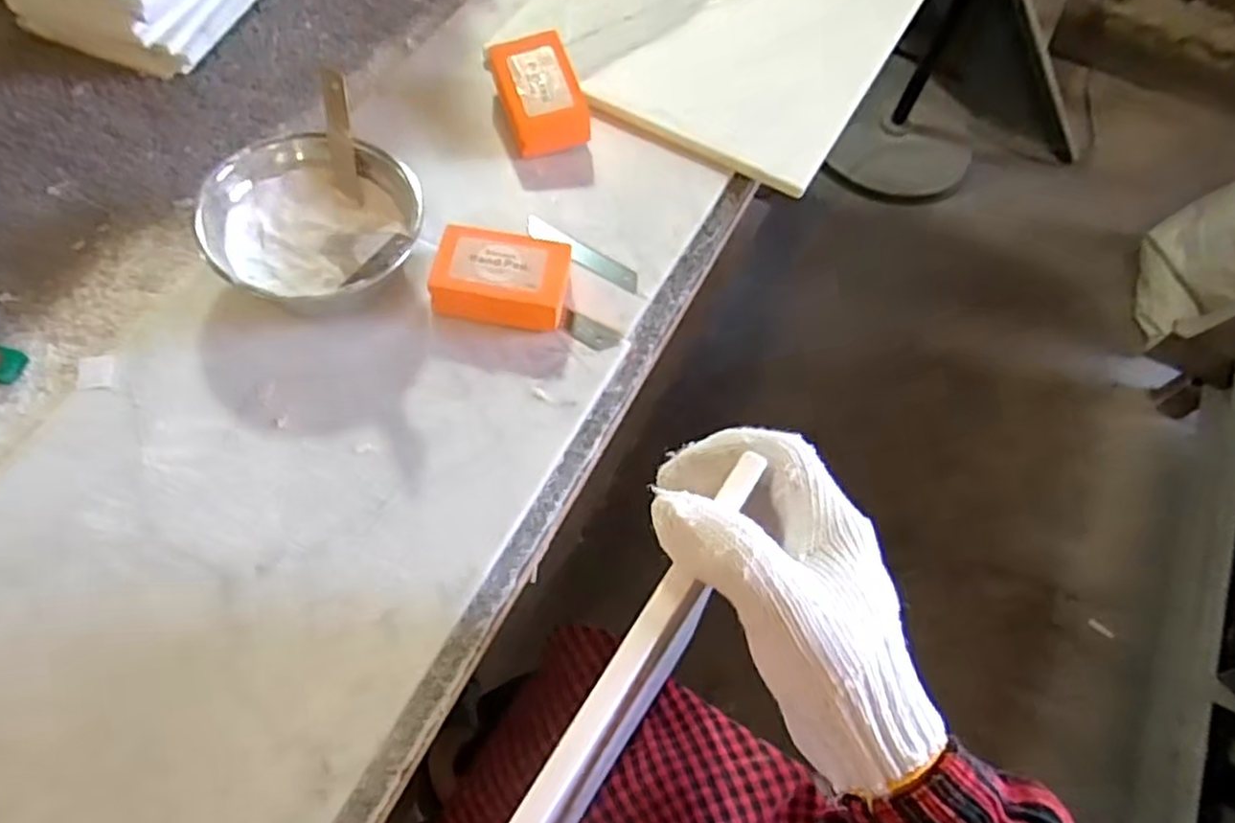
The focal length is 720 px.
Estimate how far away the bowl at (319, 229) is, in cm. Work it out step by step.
Edge pixels: (192, 222), (422, 221)
Real size ≈ 16.2 cm
Size in pixels = √((422 - 192)² + (222 - 221)²) = 230 px
Distance = focal length × real size / size in pixels = 720 × 16.2 / 230 = 50.7 cm
